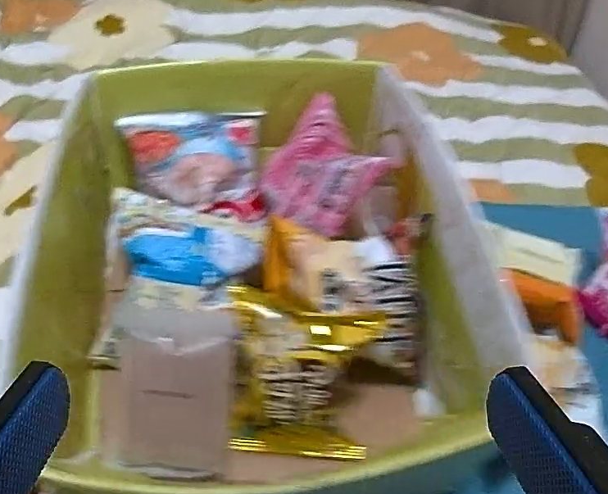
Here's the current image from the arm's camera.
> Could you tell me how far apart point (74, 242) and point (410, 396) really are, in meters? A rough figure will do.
0.25
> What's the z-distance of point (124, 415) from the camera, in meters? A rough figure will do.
0.27
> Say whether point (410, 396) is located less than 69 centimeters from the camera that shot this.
yep
